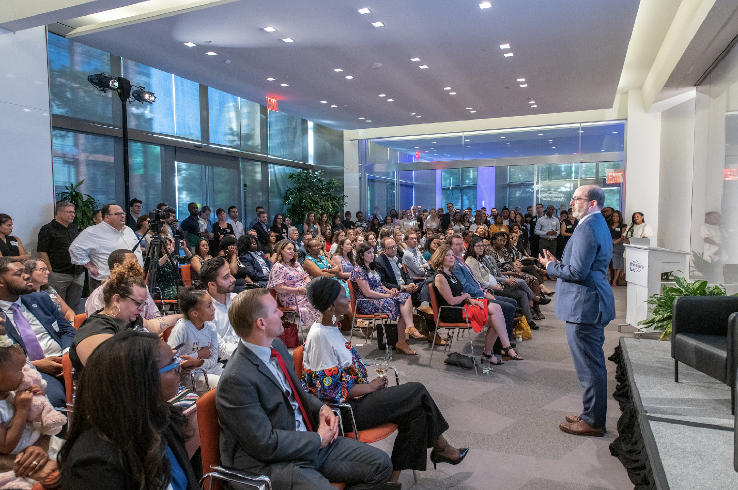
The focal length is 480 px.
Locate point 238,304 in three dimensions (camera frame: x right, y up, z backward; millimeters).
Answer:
(-563, -256, -2078)

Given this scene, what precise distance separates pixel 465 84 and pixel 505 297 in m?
5.33

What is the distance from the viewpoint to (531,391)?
4.30 metres

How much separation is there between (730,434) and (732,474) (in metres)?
0.61

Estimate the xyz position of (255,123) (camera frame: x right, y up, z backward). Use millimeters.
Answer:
(-3001, 3208, -12695)

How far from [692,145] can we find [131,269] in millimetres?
9197

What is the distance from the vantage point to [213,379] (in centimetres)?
302

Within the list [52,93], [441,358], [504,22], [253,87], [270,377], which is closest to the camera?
[270,377]

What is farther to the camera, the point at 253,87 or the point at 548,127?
the point at 548,127

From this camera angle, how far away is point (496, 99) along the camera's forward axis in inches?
432

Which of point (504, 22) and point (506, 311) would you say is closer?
point (506, 311)

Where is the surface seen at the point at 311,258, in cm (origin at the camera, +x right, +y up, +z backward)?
(-76, -18, -633)

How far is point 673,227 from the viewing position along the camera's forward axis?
9.71m

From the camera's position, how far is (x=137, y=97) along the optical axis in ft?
23.7

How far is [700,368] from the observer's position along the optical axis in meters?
3.44

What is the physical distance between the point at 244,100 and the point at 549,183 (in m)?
8.89

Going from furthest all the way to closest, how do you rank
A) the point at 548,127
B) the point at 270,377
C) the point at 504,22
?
the point at 548,127, the point at 504,22, the point at 270,377

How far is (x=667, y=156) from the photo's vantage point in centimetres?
1043

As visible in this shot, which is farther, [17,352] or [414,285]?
[414,285]

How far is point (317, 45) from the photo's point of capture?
7.35 meters

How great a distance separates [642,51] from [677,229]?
11.4 feet

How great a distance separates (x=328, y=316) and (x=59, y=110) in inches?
309

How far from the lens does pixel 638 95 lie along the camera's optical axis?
1183cm
